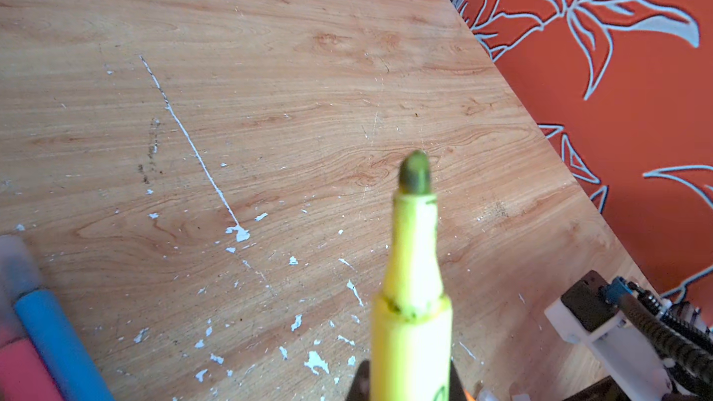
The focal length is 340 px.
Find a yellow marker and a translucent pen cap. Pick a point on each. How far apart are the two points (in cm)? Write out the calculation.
Yellow marker: pixel (412, 304), depth ≈ 5.8 cm
Translucent pen cap: pixel (8, 256), depth ≈ 18.3 cm
Gap in the image plane ≈ 21.5 cm
Depth gap = 18.3 − 5.8 = 12.5 cm
Distance = √(gap in the image plane² + depth gap²) = √(21.5² + 12.5²) = 24.9 cm
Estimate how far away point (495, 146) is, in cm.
51.4
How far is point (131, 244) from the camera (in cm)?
22.3
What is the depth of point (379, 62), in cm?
46.8
